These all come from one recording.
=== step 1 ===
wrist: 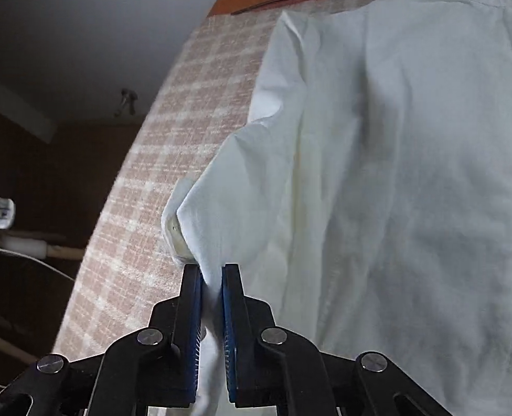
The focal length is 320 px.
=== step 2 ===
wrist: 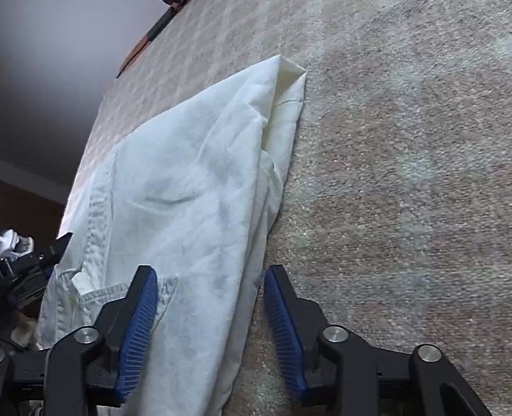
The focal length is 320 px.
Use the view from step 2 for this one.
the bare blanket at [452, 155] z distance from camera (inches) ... 3.5
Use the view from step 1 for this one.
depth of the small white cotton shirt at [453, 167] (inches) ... 6.3
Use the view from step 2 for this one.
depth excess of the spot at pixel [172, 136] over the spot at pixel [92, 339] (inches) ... 3.6
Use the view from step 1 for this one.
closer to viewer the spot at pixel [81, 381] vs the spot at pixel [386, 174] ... spot at pixel [81, 381]
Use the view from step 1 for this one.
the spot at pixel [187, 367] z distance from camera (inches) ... 2.8
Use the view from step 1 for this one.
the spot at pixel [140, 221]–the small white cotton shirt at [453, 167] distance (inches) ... 9.6
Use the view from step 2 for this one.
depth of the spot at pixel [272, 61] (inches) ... 5.5
